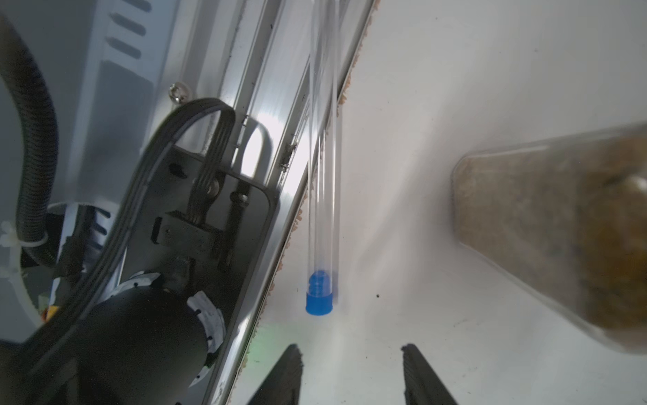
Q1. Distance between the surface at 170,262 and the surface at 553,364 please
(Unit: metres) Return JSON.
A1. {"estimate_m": 0.262}

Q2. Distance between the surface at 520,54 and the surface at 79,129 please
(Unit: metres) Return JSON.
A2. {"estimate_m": 0.248}

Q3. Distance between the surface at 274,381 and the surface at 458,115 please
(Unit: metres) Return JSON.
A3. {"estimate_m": 0.146}

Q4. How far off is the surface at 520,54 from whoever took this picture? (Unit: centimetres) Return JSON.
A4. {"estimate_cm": 12.4}

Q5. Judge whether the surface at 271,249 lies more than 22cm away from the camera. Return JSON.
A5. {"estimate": false}

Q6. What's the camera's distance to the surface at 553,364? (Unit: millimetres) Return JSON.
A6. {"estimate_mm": 143}

